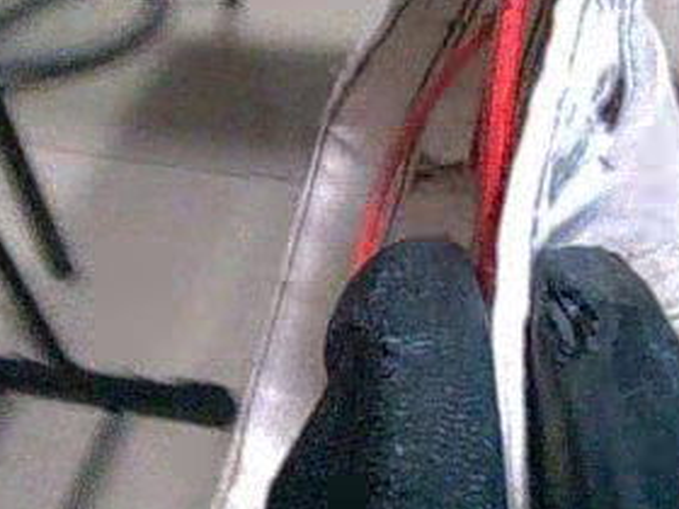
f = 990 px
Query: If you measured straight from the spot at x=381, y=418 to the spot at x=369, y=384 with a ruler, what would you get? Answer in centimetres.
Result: 0.4 cm
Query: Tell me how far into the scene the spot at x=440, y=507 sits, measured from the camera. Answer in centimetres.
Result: 6.2 cm
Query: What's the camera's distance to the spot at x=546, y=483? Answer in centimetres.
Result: 6.8 cm
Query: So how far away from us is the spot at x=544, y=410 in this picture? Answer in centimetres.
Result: 7.3 cm
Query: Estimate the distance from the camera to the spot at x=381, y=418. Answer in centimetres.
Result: 6.7 cm
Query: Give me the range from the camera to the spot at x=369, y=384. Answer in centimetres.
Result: 7.0 cm
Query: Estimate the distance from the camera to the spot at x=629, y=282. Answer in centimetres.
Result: 8.0 cm
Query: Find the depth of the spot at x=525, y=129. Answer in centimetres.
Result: 9.2 cm
